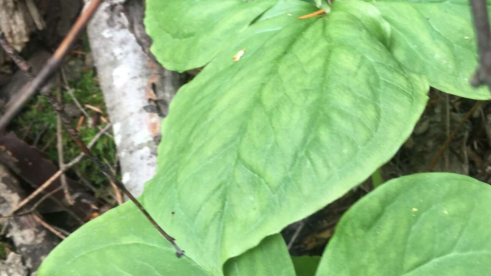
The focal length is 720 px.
**Question:** what is distance of the green leaf seen at x=281, y=127 to the camera
A. 112.9 cm
B. 59.5 cm
C. 31.4 cm
**Answer:** C

**Question:** Could you estimate how far the spot at x=240, y=0 is from the camera?
A. 37.8 cm
B. 82.2 cm
**Answer:** A

**Question:** Depth of the spot at x=93, y=194 from the viewer?
A. 274.3 cm
B. 149.6 cm
C. 81.6 cm
D. 44.5 cm
**Answer:** D

**Question:** Checking: how far is the spot at x=294, y=203 from my camera right now?
A. 29.9 cm
B. 14.6 cm
**Answer:** A

**Question:** Compute the depth of the spot at x=257, y=168 in camera coordinates.
A. 7.7 cm
B. 3.9 cm
C. 15.5 cm
D. 31.0 cm
**Answer:** D

**Question:** Not the pixel distance, the real one: how far is the spot at x=93, y=194 from the green leaf seen at x=281, y=127?
A. 18.9 cm
B. 63.9 cm
C. 34.7 cm
**Answer:** A

